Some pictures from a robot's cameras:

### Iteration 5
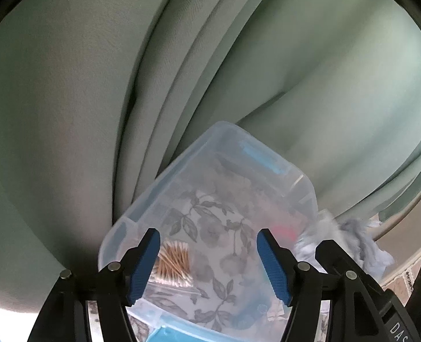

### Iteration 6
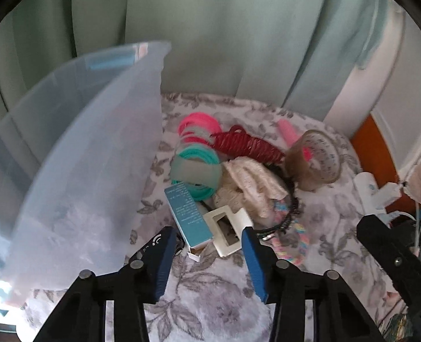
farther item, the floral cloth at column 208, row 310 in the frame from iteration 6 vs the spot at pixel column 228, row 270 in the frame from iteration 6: spot at pixel column 228, row 270 in the frame from iteration 6
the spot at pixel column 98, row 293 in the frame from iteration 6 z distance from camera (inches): 2.1
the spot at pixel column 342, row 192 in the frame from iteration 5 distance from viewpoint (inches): 14.2
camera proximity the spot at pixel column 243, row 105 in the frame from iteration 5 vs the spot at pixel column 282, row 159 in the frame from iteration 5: spot at pixel column 282, row 159 in the frame from iteration 5
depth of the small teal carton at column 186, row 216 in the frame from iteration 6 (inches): 6.6
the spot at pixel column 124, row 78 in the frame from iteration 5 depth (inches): 4.5
